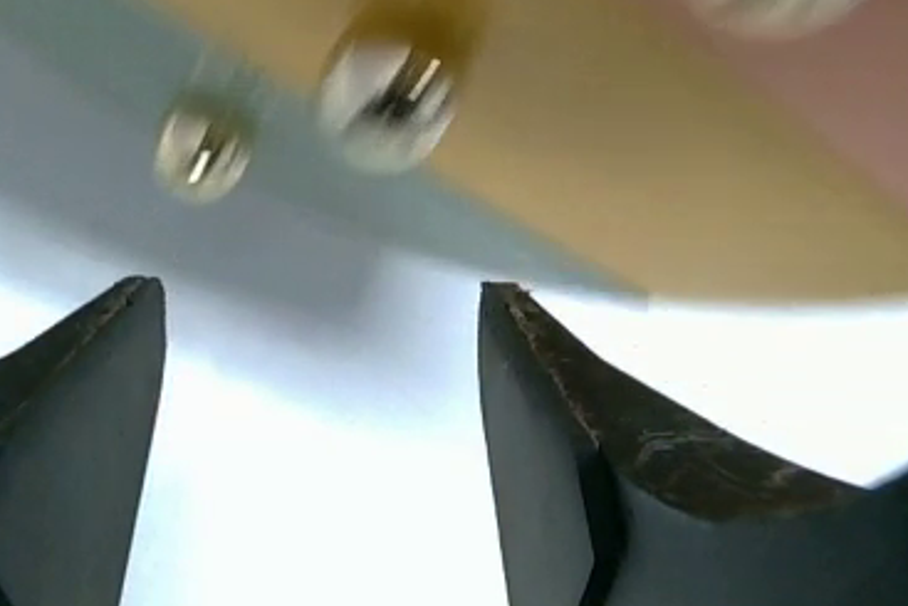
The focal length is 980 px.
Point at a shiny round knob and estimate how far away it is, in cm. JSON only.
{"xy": [204, 147], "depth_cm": 21.4}
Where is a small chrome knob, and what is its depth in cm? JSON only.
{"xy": [384, 97], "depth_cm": 14.4}
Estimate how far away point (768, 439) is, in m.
0.392
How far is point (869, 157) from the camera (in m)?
0.143
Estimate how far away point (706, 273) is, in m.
0.198
